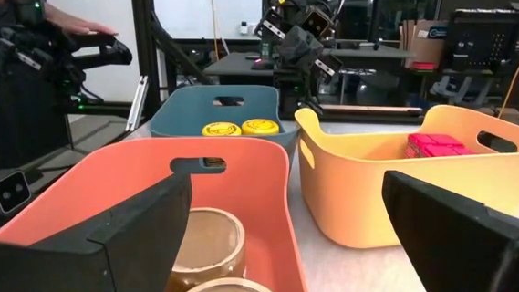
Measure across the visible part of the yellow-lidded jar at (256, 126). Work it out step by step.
Physical size ≈ 4.8 cm
Endpoints: (242, 126), (278, 126)
Size in pixels = 278 - 242 = 36 px
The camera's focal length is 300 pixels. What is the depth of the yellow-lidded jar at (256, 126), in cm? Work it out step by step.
Distance from the camera = focal length * physical size / size in pixels = 300 * 4.8 / 36 = 40.0 cm
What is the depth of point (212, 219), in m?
0.20
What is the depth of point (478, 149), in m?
0.41
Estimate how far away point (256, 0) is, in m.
3.32
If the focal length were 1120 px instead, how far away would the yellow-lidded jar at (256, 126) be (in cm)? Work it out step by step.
Distance from the camera = focal length * physical size / size in pixels = 1120 * 4.8 / 36 = 149.3 cm
